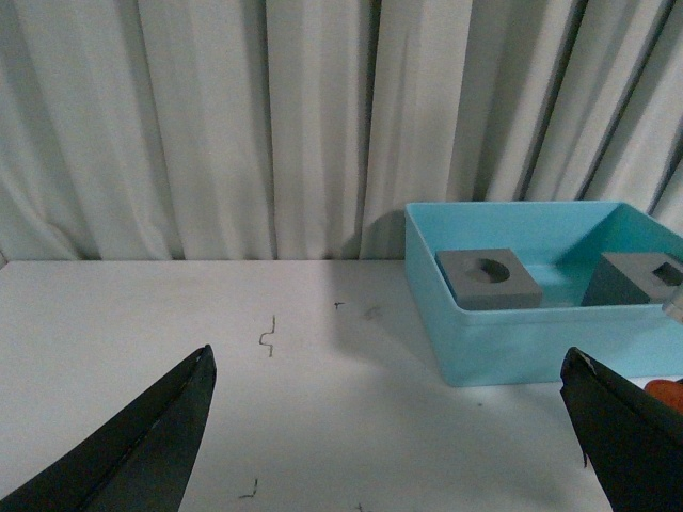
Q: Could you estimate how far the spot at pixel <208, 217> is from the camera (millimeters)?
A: Roughly 582 mm from the viewpoint.
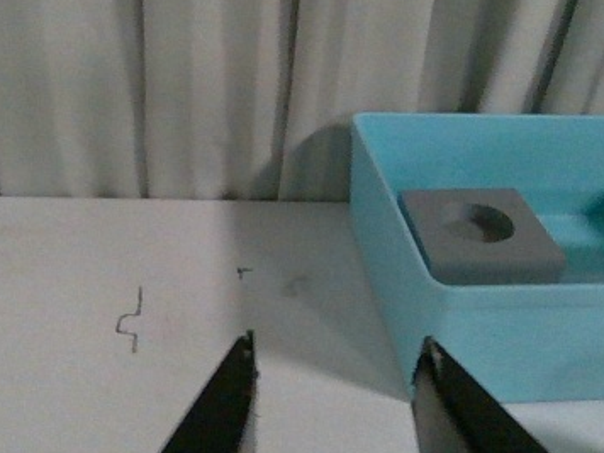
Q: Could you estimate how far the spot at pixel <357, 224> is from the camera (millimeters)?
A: Roughly 573 mm from the viewpoint.
